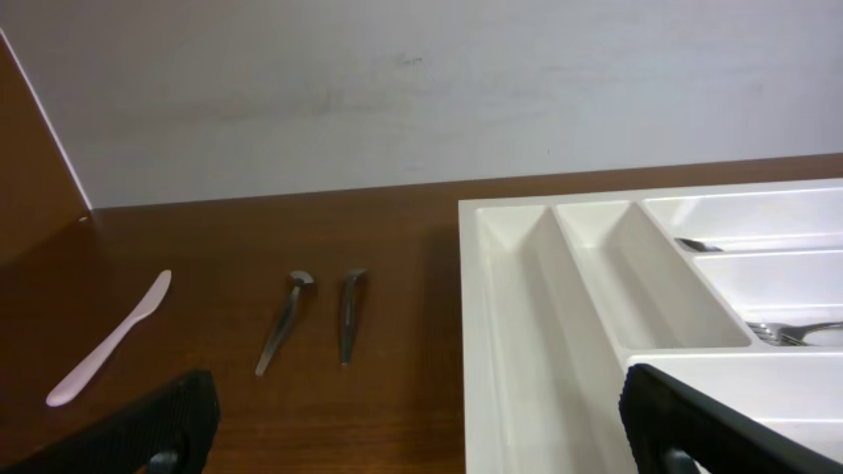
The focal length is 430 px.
Imagine looking back at the camera from the far side of the scene. Would the silver metal fork at (780, 335) be on your right or left compared to the long shiny metal handle at (285, 321)?
Left
From the camera's view, is it untrue that the long shiny metal handle at (285, 321) is not to the left of the silver metal fork at (780, 335)?
Yes
